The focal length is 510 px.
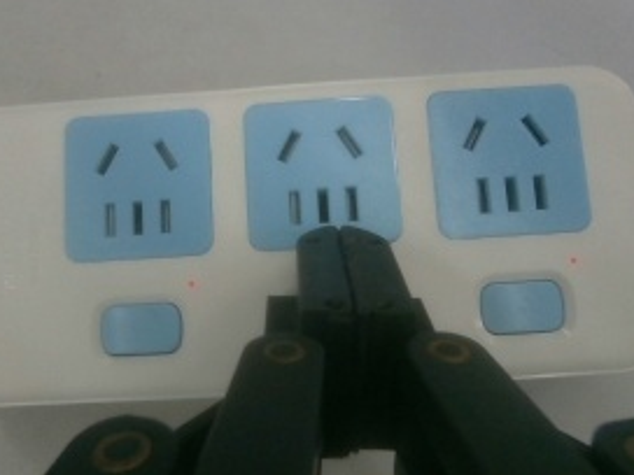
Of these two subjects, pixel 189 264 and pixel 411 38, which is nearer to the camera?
pixel 189 264

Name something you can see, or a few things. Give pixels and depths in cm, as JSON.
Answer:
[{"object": "power strip", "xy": [269, 208], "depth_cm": 11.2}]

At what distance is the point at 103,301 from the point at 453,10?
0.127 meters

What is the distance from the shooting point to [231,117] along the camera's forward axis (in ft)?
0.378

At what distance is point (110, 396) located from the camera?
0.108 m

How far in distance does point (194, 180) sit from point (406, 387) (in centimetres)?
6.6

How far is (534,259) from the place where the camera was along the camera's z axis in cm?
11.2

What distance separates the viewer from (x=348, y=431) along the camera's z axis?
3.20 inches

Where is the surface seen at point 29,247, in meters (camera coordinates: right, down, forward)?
(-0.065, 0.002, 0.111)

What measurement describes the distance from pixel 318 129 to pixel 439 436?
0.073 m

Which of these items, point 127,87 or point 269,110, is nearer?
point 269,110

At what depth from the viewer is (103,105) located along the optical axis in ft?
0.381

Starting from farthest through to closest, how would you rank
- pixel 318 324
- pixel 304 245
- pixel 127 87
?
1. pixel 127 87
2. pixel 304 245
3. pixel 318 324

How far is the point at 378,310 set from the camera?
0.248ft

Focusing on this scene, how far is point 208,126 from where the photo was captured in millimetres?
115

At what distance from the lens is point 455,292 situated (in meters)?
0.111

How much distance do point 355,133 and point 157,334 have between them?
0.062m

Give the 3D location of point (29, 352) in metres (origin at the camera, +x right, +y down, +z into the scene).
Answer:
(-0.063, 0.025, 0.108)
